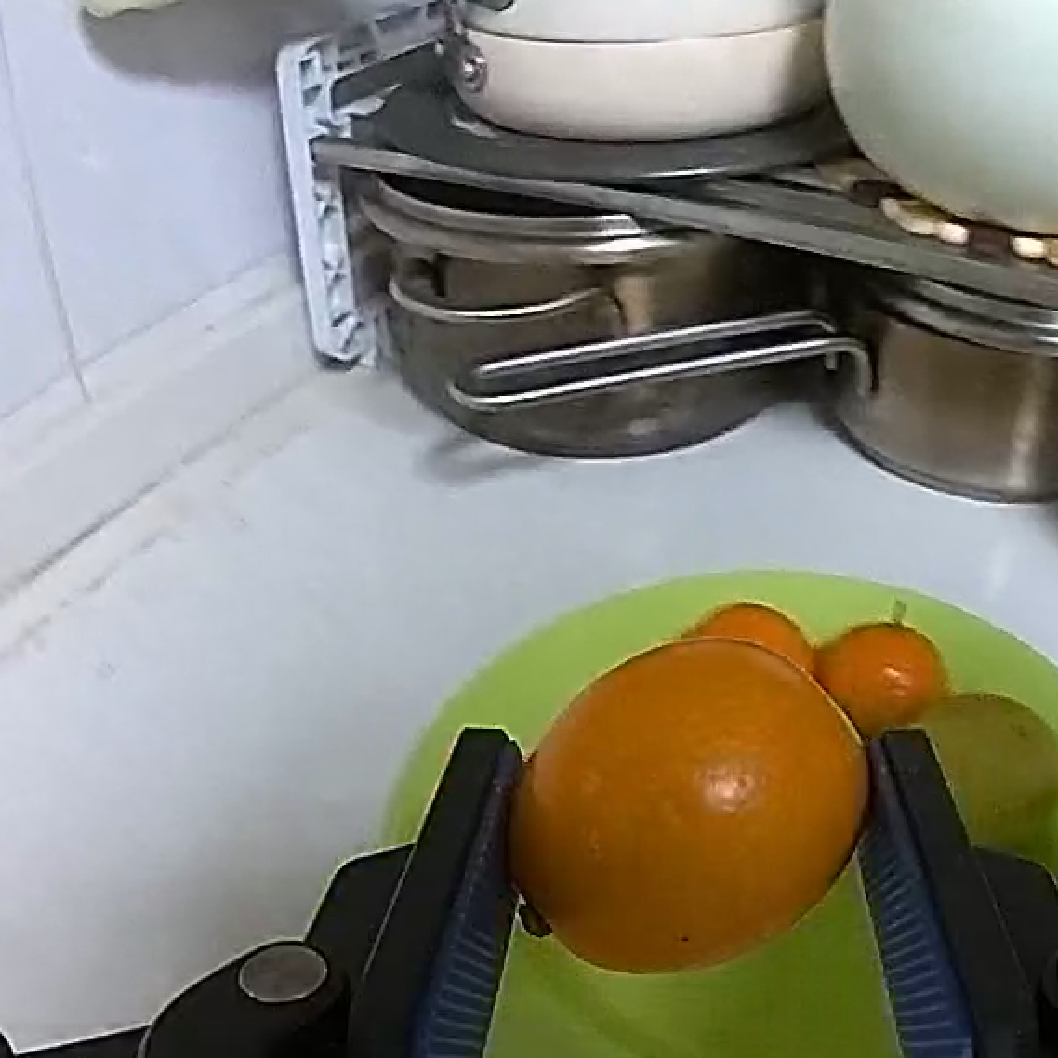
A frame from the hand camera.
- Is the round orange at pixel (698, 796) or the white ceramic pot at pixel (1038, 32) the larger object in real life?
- The white ceramic pot.
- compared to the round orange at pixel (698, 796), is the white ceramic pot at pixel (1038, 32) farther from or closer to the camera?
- Farther.
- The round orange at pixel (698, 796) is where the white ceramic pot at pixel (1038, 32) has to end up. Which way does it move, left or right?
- Left.
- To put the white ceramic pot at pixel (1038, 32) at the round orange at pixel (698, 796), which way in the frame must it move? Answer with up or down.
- Down.
